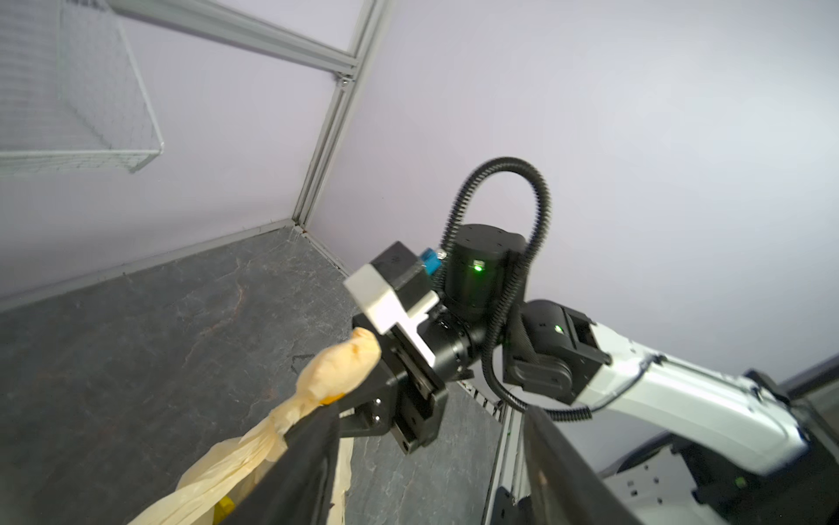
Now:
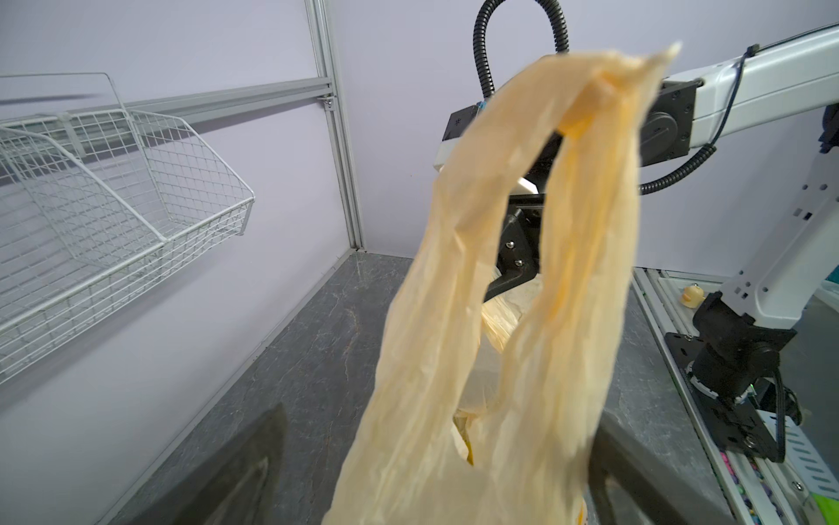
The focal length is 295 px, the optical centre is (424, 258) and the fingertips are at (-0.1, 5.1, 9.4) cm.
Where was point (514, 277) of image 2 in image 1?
[363, 429]
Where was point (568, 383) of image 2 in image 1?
out of view
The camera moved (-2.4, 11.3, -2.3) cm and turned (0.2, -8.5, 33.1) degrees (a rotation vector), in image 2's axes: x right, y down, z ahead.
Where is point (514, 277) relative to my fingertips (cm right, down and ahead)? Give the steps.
In image 1: (363, 429)
Lens distortion: small
Corrected for the turn = (363, 429) rotated by (-0.2, 8.5, -33.1) degrees = (509, 425)
Disparity in y = 425 - 277 = 148 px
Pixels from centre = 425 - 258 = 167 px
Depth = (focal length * move down - pixels from centre * move ahead) / disparity = (295 * 11.3 - 167 * (-2.3)) / 148 = (3333.5 - (-384.1)) / 148 = 3717.6 / 148 = 25.1 cm
Right of the camera = (x - centre x) * depth / focal length = (514 - 424) * 25.1 / 295 = 7.7 cm
Down from the camera = (y - centre y) * depth / focal length = (277 - 258) * 25.1 / 295 = 1.6 cm
Offset = (right, down, depth) - fingertips = (7.7, 1.6, 25.1) - (-0.1, 5.1, 9.4) = (7.8, -3.5, 15.7) cm
Would closing now pinch that exact spot? no
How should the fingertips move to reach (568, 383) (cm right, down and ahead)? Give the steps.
In image 1: out of view, so can't triangulate
Depth by eye ≈ 7.6 cm
Right of the camera ≈ 3.7 cm
Down from the camera ≈ 3.0 cm
Offset = (right, down, depth) - fingertips = (3.7, 3.0, 7.6) - (-0.1, 5.1, 9.4) = (3.8, -2.1, -1.8) cm
Would closing now pinch that exact spot? no
